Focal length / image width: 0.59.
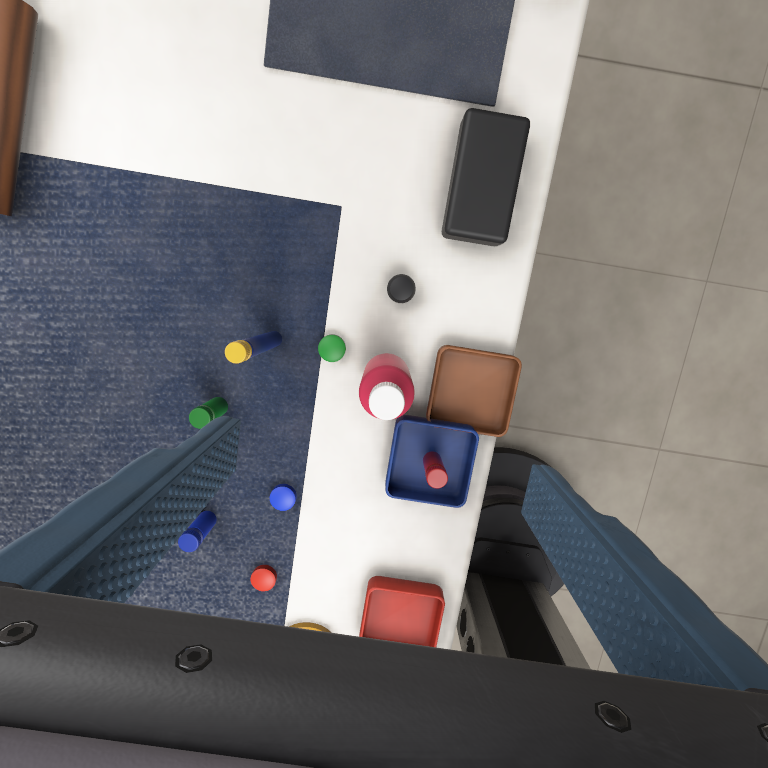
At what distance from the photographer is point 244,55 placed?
0.431m

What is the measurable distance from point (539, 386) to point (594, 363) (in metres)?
0.152

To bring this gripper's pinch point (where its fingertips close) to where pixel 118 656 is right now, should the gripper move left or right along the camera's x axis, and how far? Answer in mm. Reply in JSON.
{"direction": "left", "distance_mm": 35}

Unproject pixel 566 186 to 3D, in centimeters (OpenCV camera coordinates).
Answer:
(44.5, -48.2, 112.8)

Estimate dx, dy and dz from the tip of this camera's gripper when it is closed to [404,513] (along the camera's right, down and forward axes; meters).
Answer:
(0.023, 0.107, 0.308)

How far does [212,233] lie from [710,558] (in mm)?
1523

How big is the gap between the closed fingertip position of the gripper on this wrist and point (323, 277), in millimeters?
304

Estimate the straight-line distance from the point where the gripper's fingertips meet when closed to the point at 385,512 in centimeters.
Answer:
32.6

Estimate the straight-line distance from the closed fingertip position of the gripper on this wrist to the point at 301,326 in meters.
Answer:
0.299

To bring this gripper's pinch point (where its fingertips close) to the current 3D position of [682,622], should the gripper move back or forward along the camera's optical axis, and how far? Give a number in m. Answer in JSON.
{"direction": "back", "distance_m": 0.099}

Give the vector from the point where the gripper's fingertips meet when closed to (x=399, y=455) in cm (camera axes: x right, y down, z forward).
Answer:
(1.7, 4.0, 29.3)

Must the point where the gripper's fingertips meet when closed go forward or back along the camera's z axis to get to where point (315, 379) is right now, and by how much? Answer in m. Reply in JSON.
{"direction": "forward", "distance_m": 0.280}

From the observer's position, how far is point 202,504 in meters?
0.165

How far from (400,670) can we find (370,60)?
49.6cm

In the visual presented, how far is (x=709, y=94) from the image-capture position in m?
1.090

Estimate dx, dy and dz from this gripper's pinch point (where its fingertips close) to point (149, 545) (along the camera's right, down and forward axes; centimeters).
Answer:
(-6.4, 0.7, -8.0)

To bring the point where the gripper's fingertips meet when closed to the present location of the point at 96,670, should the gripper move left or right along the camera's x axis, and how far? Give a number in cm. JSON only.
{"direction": "left", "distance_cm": 3.6}

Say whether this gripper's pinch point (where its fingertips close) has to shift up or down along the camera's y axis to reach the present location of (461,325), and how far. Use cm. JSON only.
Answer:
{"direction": "up", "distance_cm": 9.7}

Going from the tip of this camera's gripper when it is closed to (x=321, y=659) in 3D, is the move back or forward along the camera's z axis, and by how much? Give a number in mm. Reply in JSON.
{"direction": "back", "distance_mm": 139}

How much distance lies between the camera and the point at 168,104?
1.440 ft
